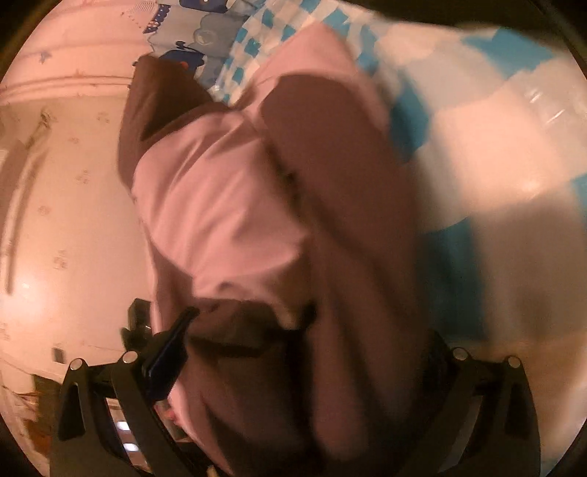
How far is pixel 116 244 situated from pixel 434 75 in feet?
4.320

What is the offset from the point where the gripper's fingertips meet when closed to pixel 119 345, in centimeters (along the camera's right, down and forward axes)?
(-87.9, 46.4, 67.0)

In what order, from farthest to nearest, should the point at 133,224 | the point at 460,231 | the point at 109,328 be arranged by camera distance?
1. the point at 133,224
2. the point at 109,328
3. the point at 460,231

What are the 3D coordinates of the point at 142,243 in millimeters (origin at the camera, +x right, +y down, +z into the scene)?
(-790, -14, 995)

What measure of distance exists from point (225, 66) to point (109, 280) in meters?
1.097

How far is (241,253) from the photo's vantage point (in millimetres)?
89

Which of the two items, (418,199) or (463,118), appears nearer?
(463,118)

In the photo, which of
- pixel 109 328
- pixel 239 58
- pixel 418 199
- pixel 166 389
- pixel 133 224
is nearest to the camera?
pixel 166 389

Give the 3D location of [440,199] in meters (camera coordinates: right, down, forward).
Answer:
(0.076, -0.024, 0.100)

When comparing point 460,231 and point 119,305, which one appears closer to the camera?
point 460,231

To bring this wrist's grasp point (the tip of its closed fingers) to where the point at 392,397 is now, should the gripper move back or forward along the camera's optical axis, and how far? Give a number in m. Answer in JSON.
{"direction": "back", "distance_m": 0.069}

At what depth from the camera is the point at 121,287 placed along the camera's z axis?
88.9 centimetres

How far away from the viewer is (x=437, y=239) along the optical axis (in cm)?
10.3

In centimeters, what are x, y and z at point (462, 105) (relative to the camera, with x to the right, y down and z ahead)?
(9.1, -7.6, 7.9)

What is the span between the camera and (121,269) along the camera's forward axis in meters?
0.907

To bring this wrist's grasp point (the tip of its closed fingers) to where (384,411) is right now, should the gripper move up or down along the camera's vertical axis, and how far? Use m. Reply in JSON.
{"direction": "down", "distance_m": 0.021}

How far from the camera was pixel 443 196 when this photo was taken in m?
0.098

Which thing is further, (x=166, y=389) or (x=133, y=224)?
(x=133, y=224)

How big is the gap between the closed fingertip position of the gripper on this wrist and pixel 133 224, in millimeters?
1223

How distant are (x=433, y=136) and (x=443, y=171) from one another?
0.96 inches

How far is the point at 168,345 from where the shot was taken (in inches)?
2.95

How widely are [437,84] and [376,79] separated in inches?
3.42

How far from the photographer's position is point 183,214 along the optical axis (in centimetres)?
10.1

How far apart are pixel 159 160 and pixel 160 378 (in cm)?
10.7

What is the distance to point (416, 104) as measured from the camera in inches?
4.46

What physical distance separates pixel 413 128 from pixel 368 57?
130 millimetres

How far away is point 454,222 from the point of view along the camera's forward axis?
0.299 ft
